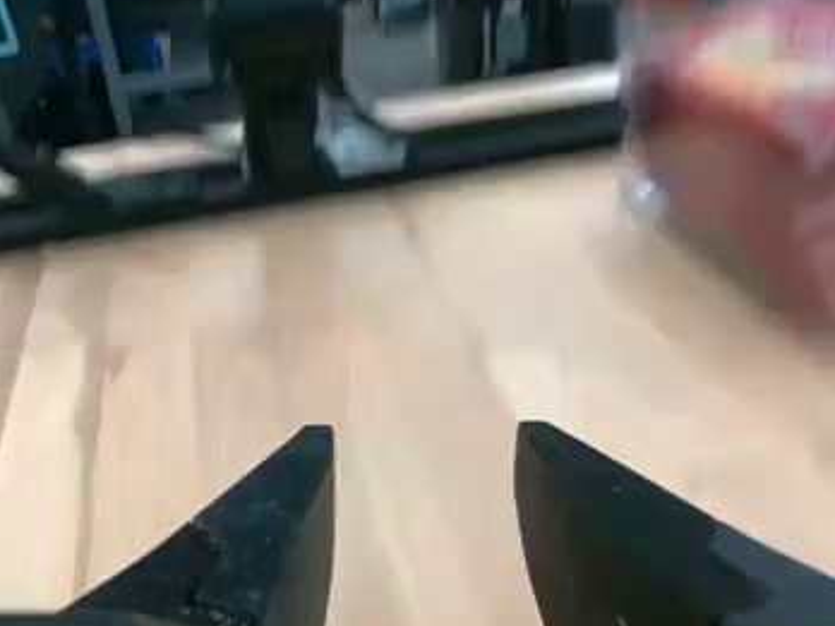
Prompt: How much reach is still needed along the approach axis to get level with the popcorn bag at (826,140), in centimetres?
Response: 24.1cm

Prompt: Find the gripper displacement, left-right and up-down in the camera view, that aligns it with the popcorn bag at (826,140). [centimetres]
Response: 19.2cm right, then 1.2cm up

